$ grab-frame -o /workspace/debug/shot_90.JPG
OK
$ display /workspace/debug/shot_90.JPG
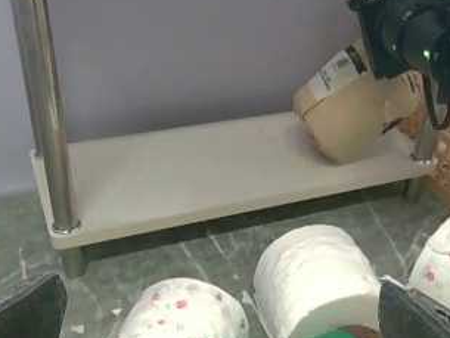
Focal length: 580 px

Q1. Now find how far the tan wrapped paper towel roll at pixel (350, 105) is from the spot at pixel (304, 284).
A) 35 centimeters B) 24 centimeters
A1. B

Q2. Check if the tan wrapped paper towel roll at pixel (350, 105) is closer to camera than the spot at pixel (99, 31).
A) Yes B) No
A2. A

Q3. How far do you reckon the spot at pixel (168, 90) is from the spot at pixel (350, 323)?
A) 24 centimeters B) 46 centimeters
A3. B

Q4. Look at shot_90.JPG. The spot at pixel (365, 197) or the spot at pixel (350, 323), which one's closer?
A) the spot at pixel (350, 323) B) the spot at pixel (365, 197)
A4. A

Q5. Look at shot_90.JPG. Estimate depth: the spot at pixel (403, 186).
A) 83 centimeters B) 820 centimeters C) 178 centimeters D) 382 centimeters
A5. A

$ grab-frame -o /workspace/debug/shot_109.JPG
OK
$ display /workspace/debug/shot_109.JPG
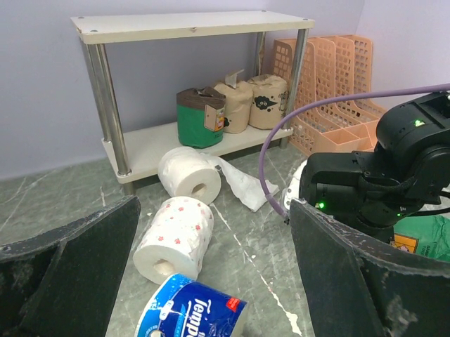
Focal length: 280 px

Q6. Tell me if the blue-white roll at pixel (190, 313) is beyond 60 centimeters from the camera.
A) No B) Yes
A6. A

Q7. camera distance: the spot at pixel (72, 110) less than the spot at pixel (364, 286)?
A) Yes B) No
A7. B

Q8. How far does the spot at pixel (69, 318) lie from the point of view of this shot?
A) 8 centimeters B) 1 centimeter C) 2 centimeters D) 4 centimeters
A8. A

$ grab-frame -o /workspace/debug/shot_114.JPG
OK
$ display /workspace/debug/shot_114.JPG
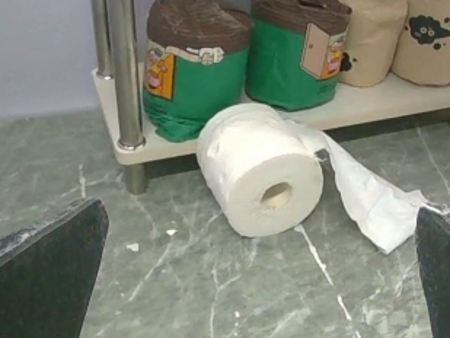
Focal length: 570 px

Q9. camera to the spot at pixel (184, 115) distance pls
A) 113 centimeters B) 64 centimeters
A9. B

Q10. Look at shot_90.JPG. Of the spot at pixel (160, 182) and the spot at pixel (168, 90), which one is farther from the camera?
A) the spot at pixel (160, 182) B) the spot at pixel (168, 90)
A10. B

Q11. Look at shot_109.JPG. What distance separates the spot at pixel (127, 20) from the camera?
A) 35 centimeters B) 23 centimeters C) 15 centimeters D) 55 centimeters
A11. D

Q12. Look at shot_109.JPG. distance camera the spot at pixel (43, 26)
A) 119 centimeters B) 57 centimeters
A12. B

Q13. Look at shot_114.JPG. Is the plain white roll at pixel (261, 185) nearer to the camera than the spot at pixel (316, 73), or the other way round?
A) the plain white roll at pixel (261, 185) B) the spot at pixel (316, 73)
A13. A

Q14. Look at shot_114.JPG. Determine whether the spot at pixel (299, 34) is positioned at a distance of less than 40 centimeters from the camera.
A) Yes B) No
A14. B

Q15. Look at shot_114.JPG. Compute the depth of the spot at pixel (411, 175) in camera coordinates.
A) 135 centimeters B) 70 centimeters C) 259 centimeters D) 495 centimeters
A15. B

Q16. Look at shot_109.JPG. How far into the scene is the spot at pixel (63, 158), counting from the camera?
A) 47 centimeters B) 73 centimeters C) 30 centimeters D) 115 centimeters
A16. B

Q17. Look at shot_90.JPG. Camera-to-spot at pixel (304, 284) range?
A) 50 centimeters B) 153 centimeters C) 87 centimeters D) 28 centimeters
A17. A

